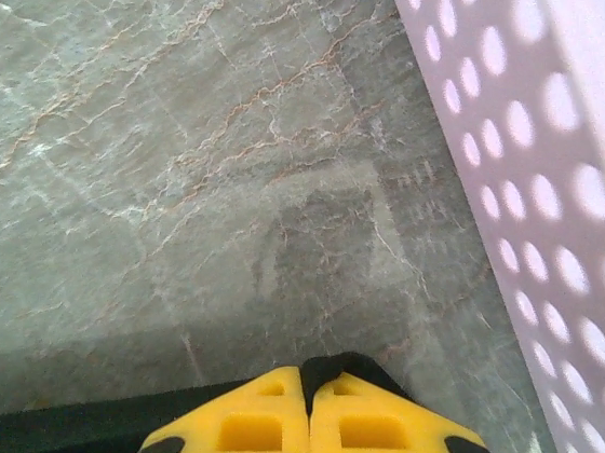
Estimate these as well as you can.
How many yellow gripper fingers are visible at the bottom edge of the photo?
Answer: Two yellow gripper fingers are visible.
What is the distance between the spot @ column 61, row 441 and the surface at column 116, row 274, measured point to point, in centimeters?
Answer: Roughly 5.2 centimeters in a straight line.
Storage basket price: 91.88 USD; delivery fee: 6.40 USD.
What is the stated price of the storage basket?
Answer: The stated price of the storage basket is 91.88 USD.
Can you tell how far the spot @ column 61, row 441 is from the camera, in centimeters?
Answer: About 12.7 centimeters.
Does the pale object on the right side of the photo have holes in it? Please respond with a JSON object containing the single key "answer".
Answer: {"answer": "yes"}
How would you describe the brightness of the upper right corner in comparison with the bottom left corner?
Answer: The upper right corner is considerably brighter than the dark bottom left corner.
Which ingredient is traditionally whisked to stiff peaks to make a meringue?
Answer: Egg whites
